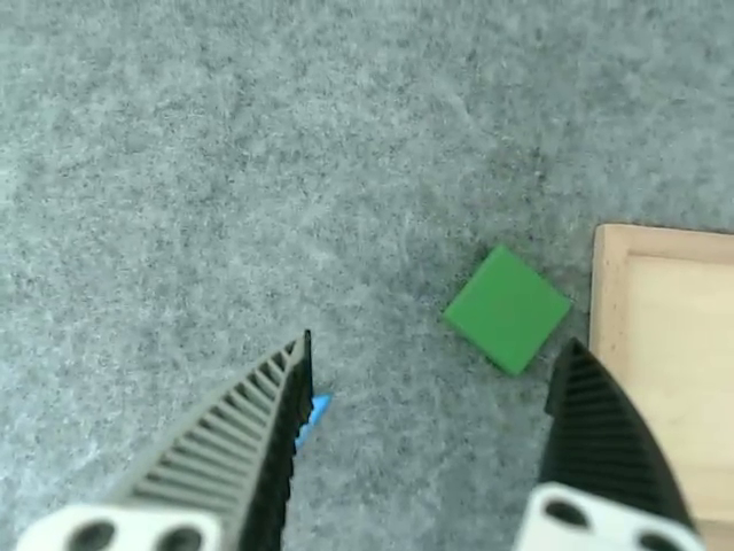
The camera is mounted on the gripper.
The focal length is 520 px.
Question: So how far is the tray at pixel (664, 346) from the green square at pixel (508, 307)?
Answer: about 5.5cm

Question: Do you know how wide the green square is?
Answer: about 3.4cm

